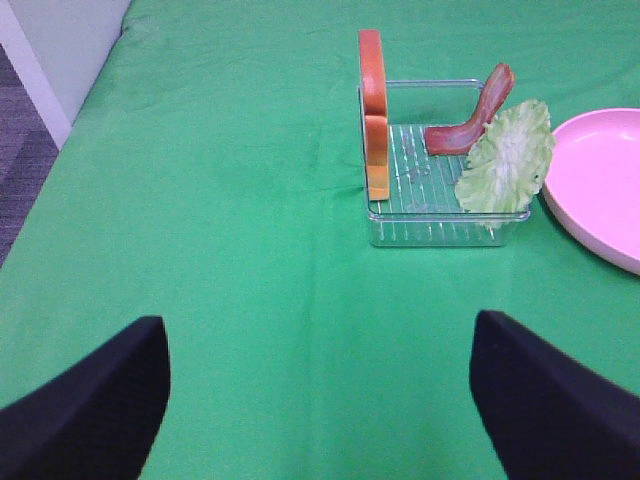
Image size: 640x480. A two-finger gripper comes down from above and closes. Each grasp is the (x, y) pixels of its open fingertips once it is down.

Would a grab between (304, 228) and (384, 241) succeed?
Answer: No

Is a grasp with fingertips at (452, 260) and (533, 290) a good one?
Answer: No

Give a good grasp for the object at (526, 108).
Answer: [[331, 82], [412, 111]]

